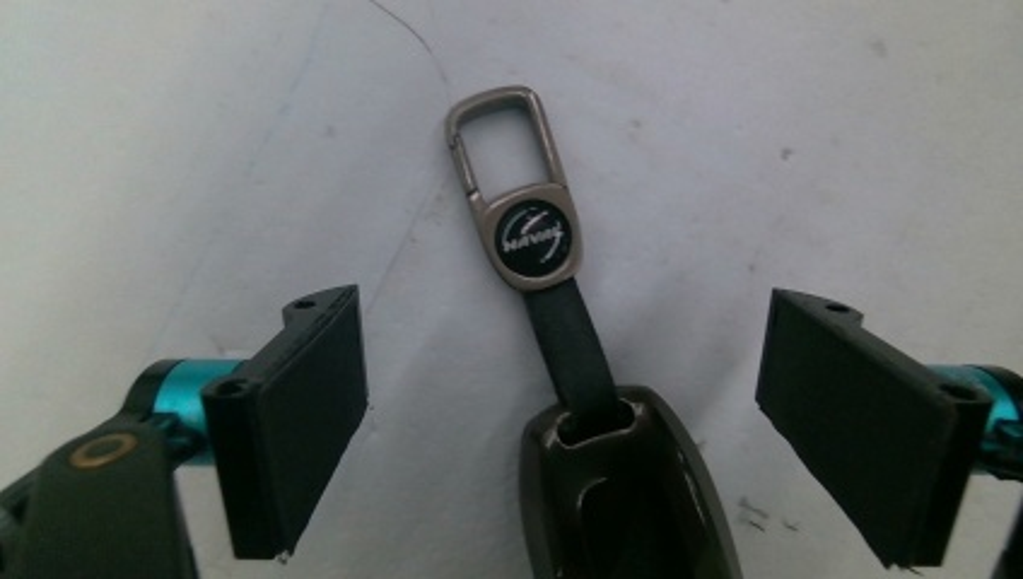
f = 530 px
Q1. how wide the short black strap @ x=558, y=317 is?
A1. 0.011 m

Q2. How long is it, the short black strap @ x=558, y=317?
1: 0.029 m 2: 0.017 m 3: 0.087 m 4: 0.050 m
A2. 1

